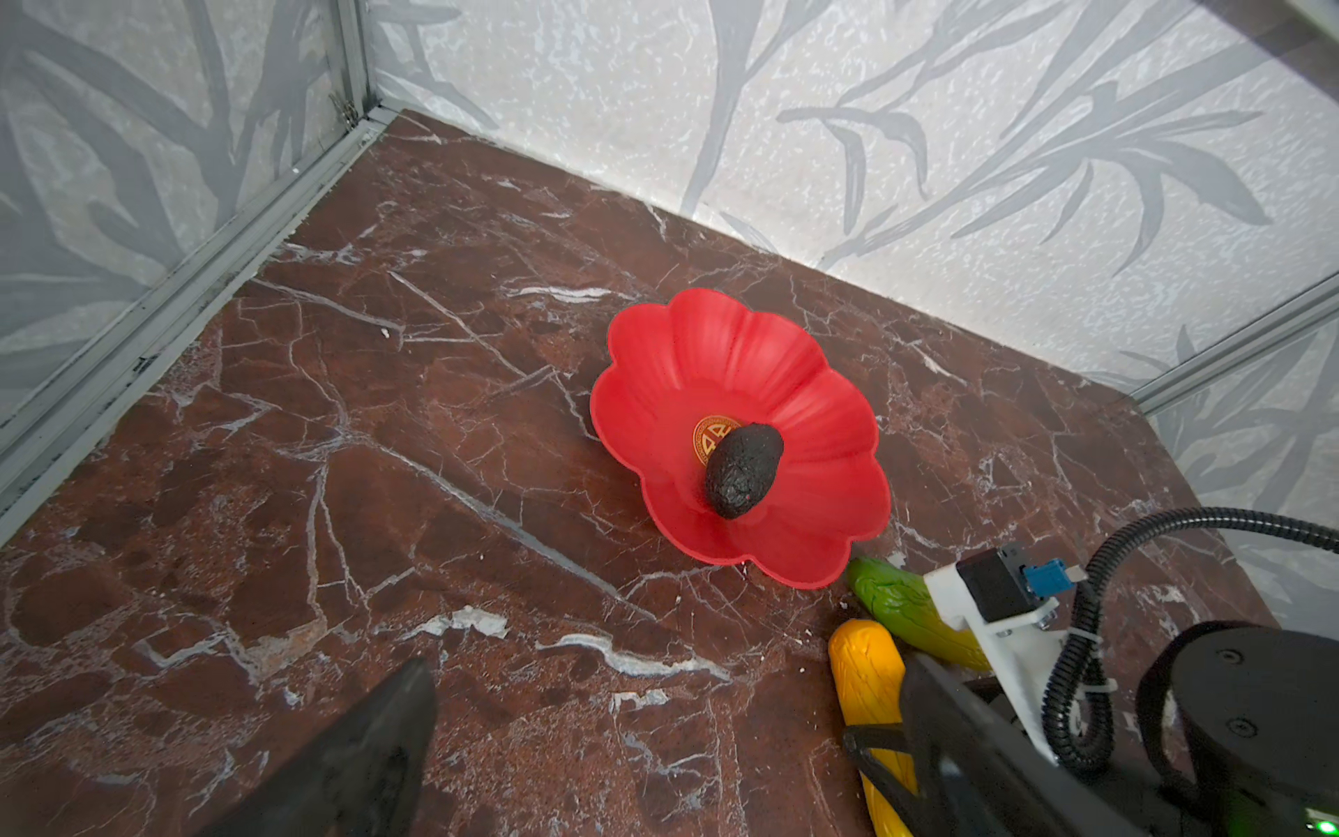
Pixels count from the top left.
Determine the vector, in cm, from the camera's origin to the yellow-orange gourd, with components along x right, y up, z backward. Answer: (12.9, -15.7, -30.6)
where is the green-yellow mango relative to the camera? answer as x, y, z in cm, using x right, y up, z backward. Answer: (17.0, -12.8, -33.4)
The camera defines the axes x right, y up, z backward. What's the position of the dark avocado relative to it in cm? Answer: (5.5, -3.7, -34.0)
